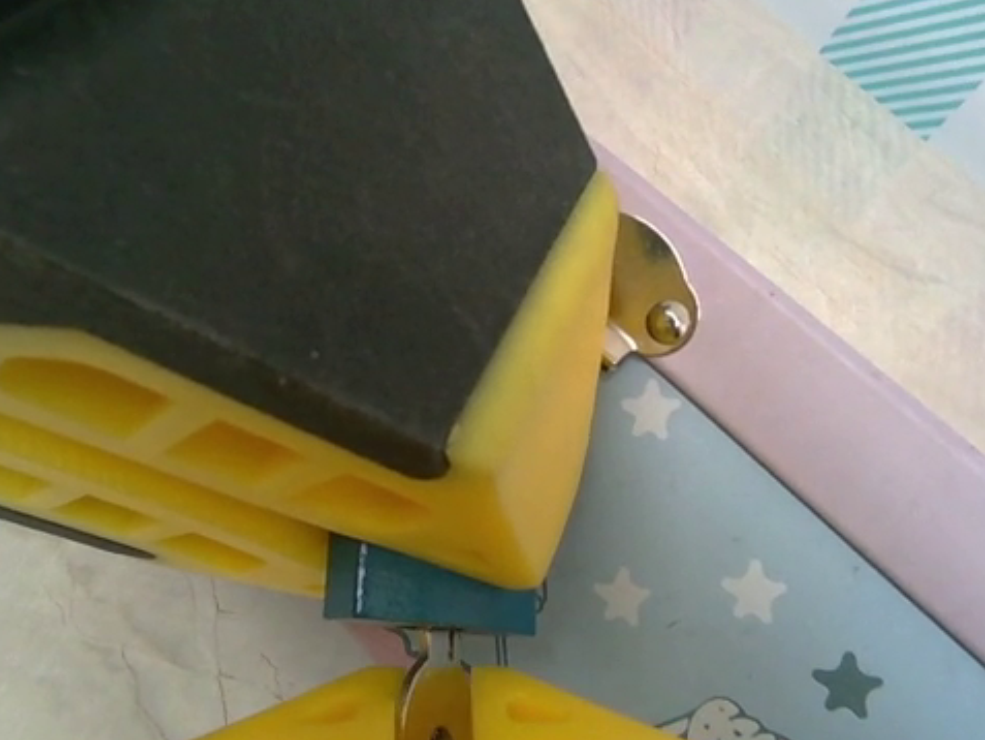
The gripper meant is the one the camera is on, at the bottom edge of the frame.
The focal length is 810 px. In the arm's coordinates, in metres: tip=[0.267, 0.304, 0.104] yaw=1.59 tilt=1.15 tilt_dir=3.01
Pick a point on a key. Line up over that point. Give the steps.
Key: pixel (424, 689)
Where the gripper would land: (434, 712)
Error right in the picture: about -0.005 m
Error up in the picture: about -0.001 m
Picture right, in the arm's axes = (cos(yaw), sin(yaw)) = (cos(1.59), sin(1.59)) = (-0.019, 1.000)
Picture up, in the arm's axes = (-sin(yaw), cos(yaw)) = (-1.000, -0.019)
Move = error right * picture right + error up * picture up = -0.005 * (-0.019, 1.000) + (-0.001) * (-1.000, -0.019) = (0.001, -0.005) m
Target = tip + move = (0.267, 0.304) + (0.001, -0.005) = (0.268, 0.299) m
Length of the move = sqrt(0.001^2 + (-0.005)^2) = 0.005 m
Already lined up (within 0.02 m)? 0.005 < 0.02, so yes
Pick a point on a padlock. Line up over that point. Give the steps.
Padlock: pixel (428, 586)
Where the gripper would land: (434, 712)
Error right in the picture: about -0.008 m
Error up in the picture: about 0.005 m
Picture right, in the arm's axes = (cos(yaw), sin(yaw)) = (cos(1.59), sin(1.59)) = (-0.019, 1.000)
Picture up, in the arm's axes = (-sin(yaw), cos(yaw)) = (-1.000, -0.019)
Move = error right * picture right + error up * picture up = -0.008 * (-0.019, 1.000) + 0.005 * (-1.000, -0.019) = (-0.005, -0.008) m
Target = tip + move = (0.267, 0.304) + (-0.005, -0.008) = (0.262, 0.296) m
Length of the move = sqrt((-0.005)^2 + (-0.008)^2) = 0.009 m
Already lined up (within 0.02 m)? 0.009 < 0.02, so yes
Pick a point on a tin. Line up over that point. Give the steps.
Tin: pixel (763, 610)
Where the gripper would land: (434, 712)
Error right in the picture: about 0.033 m
Error up in the picture: about 0.009 m
Picture right, in the arm's axes = (cos(yaw), sin(yaw)) = (cos(1.59), sin(1.59)) = (-0.019, 1.000)
Picture up, in the arm's axes = (-sin(yaw), cos(yaw)) = (-1.000, -0.019)
Move = error right * picture right + error up * picture up = 0.033 * (-0.019, 1.000) + 0.009 * (-1.000, -0.019) = (-0.010, 0.033) m
Target = tip + move = (0.267, 0.304) + (-0.010, 0.033) = (0.257, 0.337) m
Length of the move = sqrt((-0.010)^2 + 0.033^2) = 0.034 m
Already lined up (within 0.02 m)? 0.034 >= 0.02, so no
